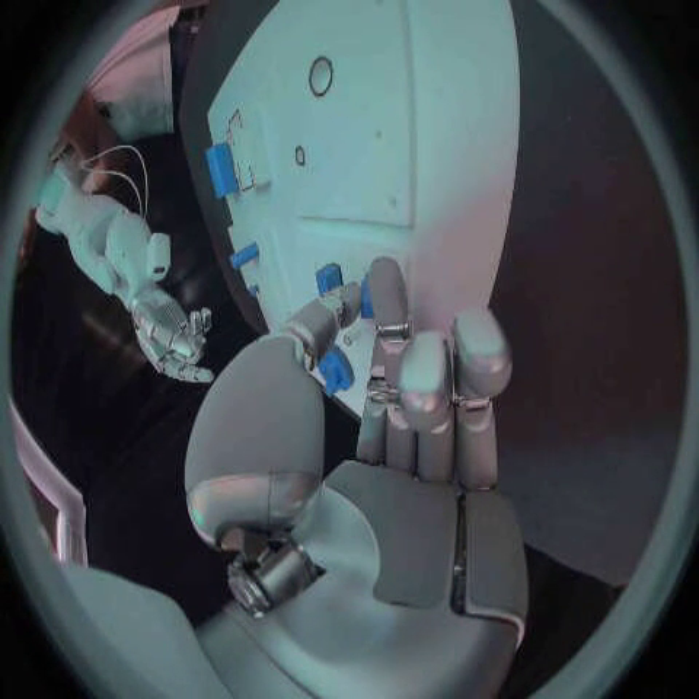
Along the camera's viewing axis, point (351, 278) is 5.8in out.
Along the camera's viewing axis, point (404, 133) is 2.8in out.
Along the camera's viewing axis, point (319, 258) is 6.5in out.
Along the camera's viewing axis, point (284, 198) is 6.2in out.
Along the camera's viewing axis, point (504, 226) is 2.7in out.
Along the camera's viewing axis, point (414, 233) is 4.0in out.
